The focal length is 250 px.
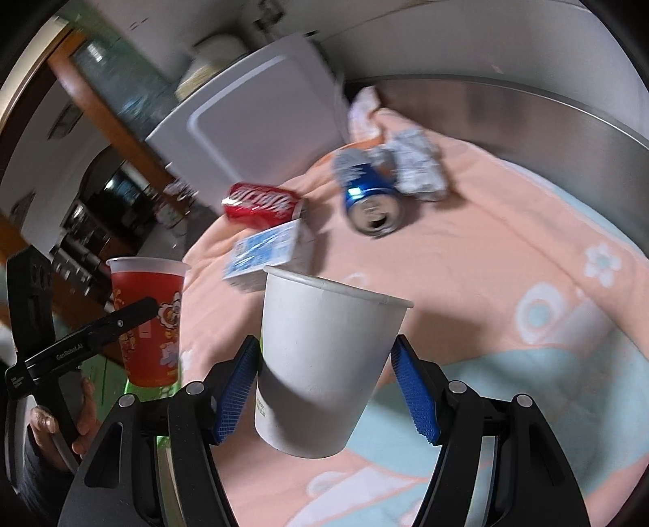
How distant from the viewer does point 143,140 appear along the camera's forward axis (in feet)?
2.618

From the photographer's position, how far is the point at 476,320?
0.556 feet

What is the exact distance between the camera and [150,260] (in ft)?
0.563

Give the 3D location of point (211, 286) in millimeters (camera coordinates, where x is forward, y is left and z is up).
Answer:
(375, 182, -16)

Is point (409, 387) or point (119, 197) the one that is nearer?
point (409, 387)

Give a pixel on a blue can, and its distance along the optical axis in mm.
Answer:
(371, 201), 230 mm

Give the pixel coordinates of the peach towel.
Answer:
[507,260]

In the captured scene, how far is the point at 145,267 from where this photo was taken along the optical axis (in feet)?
0.556

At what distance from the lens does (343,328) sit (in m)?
0.088

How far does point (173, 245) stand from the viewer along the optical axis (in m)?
3.104

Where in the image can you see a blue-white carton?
[266,251]

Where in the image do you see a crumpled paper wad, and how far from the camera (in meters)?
(418,164), 0.223 meters

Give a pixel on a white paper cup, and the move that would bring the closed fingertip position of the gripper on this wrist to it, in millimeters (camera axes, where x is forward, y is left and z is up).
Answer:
[325,365], offset (-39, 1, 3)

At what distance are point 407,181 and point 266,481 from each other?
1.029 feet

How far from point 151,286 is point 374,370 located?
0.184 meters

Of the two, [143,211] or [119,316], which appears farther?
[143,211]

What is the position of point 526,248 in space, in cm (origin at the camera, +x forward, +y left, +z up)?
(17.3, -18.6, 2.6)

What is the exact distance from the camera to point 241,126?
1.028ft

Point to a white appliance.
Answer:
(252, 130)

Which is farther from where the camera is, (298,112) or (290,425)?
(298,112)

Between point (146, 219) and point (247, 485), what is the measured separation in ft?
20.791

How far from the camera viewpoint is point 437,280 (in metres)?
0.206

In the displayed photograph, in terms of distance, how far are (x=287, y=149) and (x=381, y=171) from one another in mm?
203
